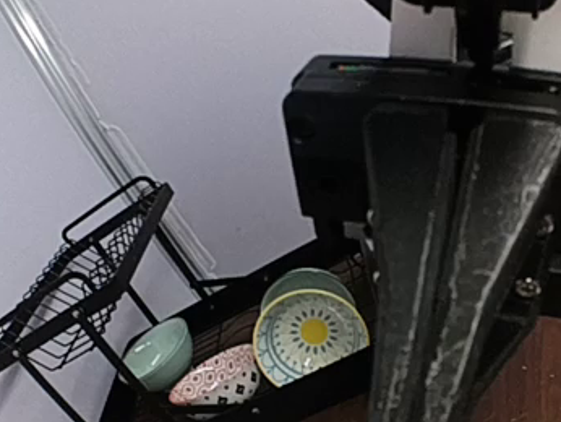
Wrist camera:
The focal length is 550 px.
(1) quick q: the point at (143,411) farther from cam than the point at (73,111)?
Solution: No
(2) camera distance: the point at (326,203) less than the point at (91,364)?
Solution: Yes
(3) I need to know if the point at (4,106) is closer than 20 inches to the camera.
Solution: No
